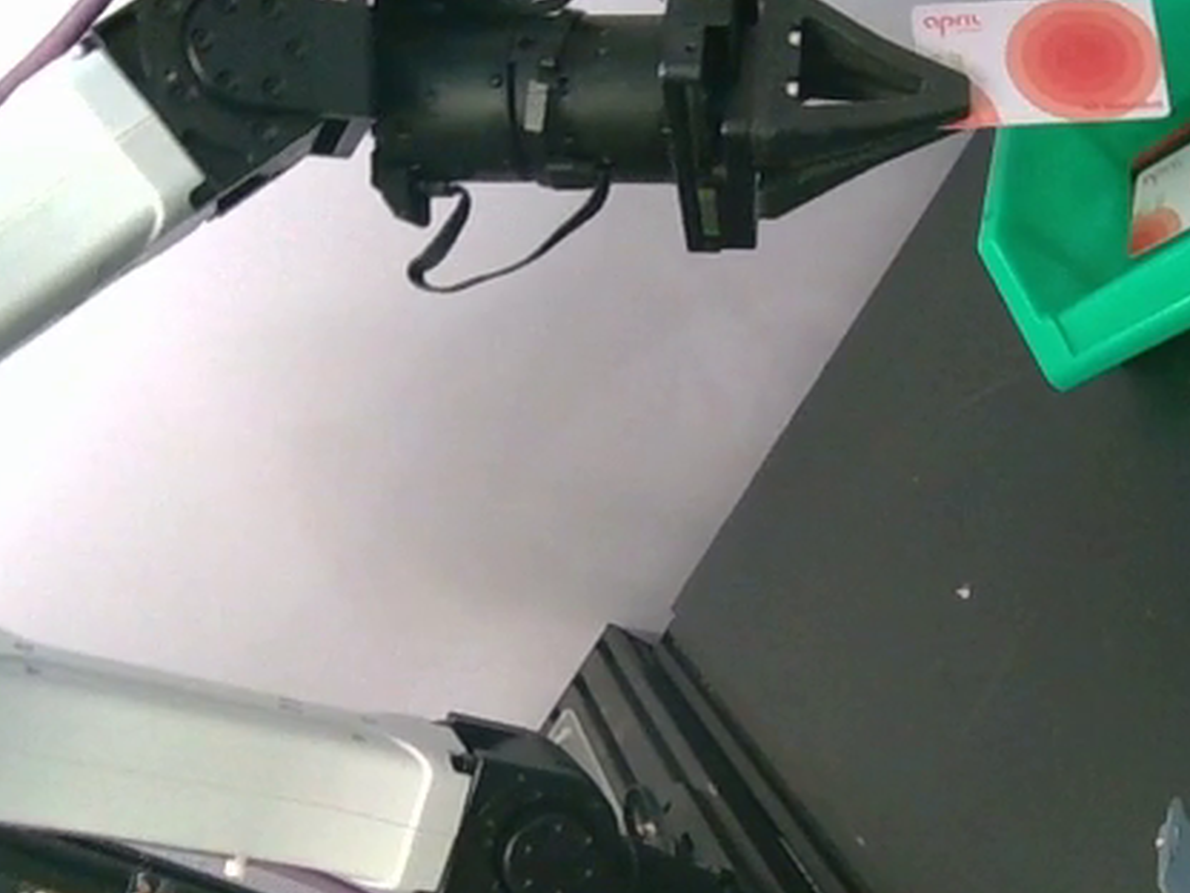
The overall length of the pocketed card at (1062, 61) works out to 3 in.
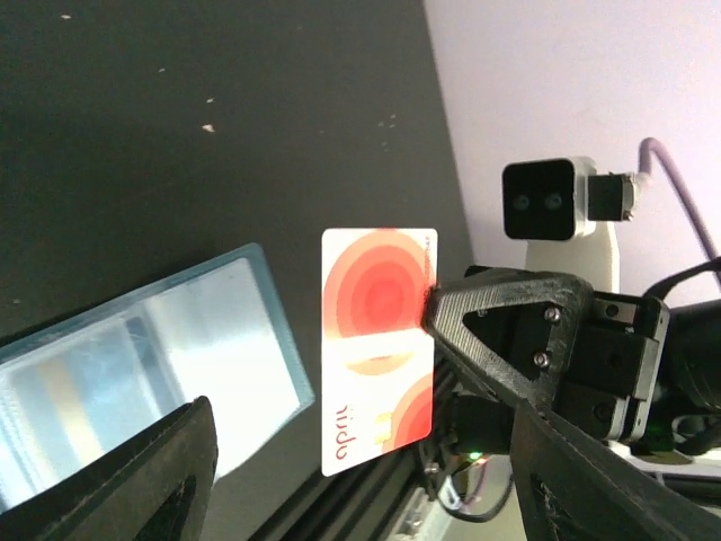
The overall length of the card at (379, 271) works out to 4 in.
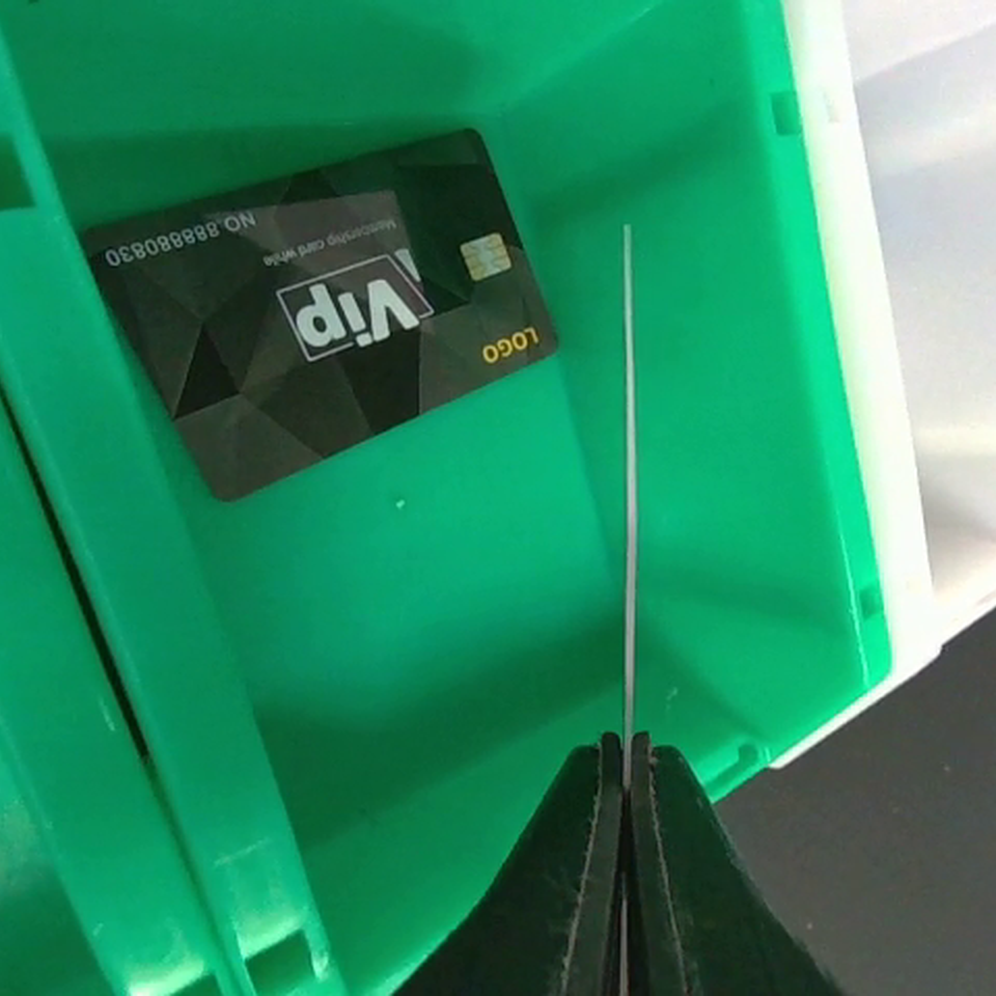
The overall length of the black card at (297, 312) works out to 3 in.
